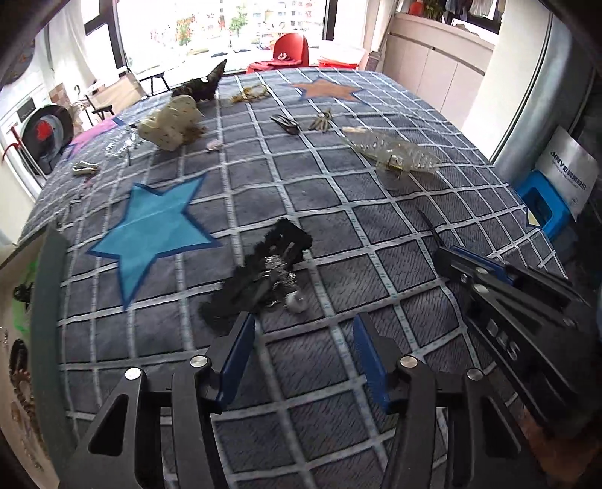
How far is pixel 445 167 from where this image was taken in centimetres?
21.5

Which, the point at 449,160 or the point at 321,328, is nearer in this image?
the point at 321,328

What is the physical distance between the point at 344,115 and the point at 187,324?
0.285m

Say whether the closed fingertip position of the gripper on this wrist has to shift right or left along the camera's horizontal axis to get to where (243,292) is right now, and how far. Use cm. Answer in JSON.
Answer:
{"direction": "left", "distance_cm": 3.4}

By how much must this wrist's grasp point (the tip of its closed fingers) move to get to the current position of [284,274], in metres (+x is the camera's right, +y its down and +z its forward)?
(-0.011, -0.025, 0.003)

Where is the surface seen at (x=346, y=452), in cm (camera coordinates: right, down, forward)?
(2.3, 10.5, 9.1)

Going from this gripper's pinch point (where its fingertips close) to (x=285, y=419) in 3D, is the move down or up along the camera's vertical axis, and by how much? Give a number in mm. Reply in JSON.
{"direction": "down", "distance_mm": 50}

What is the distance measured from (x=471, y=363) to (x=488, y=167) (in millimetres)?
280

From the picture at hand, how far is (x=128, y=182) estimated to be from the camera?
18.5 cm

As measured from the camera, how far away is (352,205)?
174 millimetres

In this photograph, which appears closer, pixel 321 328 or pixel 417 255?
pixel 321 328

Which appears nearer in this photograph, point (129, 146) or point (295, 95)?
point (129, 146)

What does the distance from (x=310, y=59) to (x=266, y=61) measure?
40.5cm

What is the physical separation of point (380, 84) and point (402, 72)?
5.129 feet

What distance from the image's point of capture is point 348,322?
5.09 inches

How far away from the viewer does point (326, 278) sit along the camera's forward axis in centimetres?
14.3

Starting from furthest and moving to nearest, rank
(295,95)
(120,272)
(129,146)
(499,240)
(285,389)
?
(295,95), (129,146), (499,240), (120,272), (285,389)

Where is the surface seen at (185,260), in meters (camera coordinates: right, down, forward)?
(-0.081, 0.002, 0.144)

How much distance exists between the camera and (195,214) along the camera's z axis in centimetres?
16.5

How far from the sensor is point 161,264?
5.60 inches

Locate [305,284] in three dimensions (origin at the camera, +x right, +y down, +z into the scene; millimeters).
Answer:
(1, 16, 141)

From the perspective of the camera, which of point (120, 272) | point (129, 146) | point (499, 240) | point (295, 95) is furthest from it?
point (295, 95)

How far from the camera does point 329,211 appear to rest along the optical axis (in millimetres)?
170

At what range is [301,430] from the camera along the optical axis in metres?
0.098

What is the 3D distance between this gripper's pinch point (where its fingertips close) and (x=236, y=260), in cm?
5.7

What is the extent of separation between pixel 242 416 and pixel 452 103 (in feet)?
5.611
